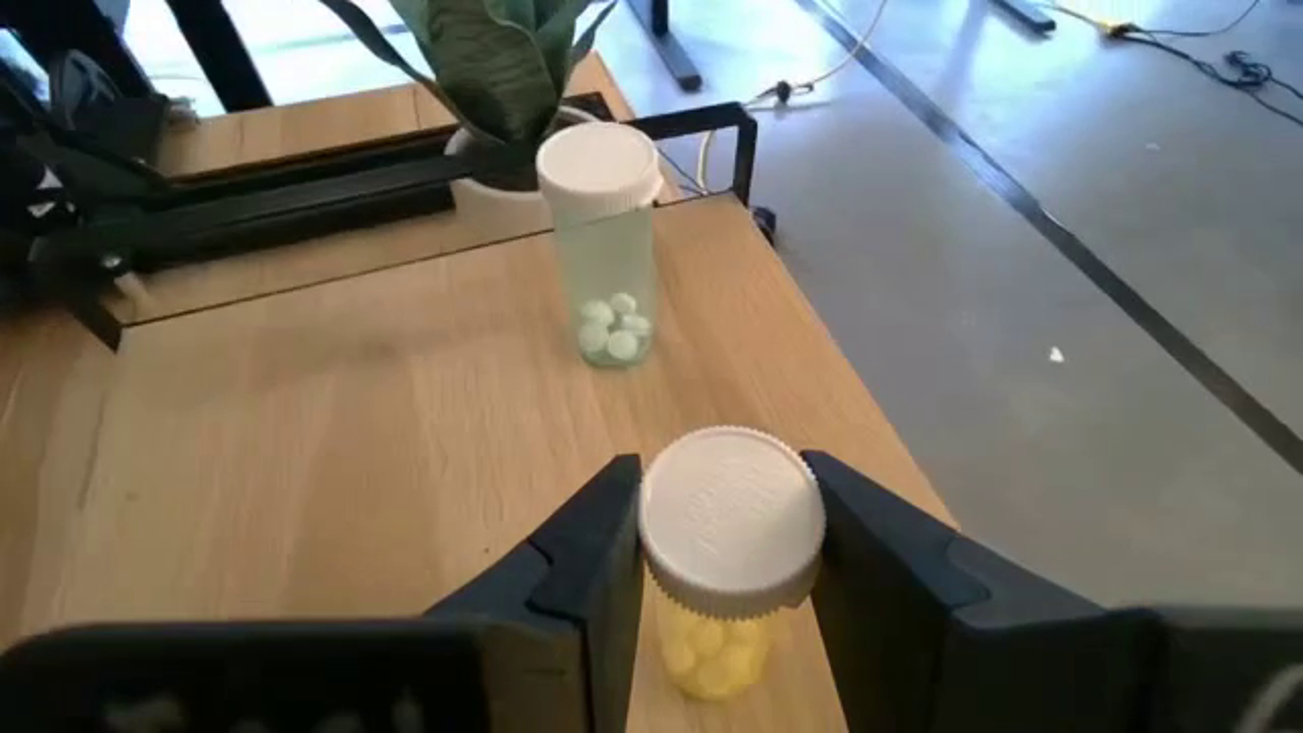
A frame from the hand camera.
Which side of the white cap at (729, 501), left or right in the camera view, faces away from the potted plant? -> right
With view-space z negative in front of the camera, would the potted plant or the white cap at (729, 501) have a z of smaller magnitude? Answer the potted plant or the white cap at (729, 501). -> the white cap
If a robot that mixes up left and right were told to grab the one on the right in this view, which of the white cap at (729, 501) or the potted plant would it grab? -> the potted plant
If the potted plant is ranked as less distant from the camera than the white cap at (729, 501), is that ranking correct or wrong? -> wrong
